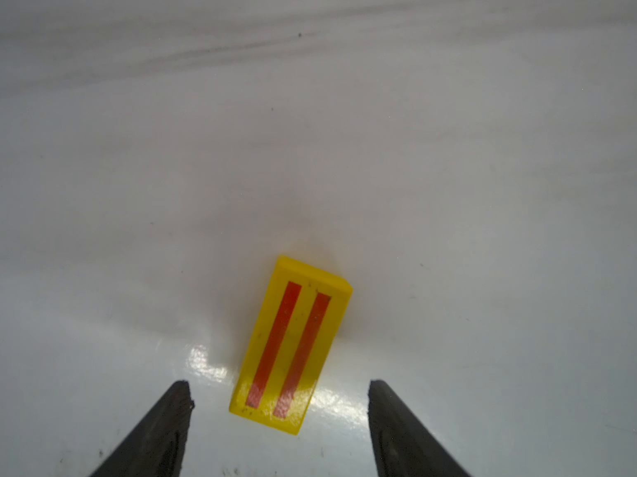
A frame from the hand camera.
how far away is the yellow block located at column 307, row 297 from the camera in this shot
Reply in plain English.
That's 97 millimeters.
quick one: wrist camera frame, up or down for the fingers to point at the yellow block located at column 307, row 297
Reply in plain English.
Up, in the camera frame.
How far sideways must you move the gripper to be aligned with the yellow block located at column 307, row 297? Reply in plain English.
9 millimeters right, roughly.
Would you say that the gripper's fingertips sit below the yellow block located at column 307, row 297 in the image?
Yes.
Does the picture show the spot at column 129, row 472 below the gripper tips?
Yes.
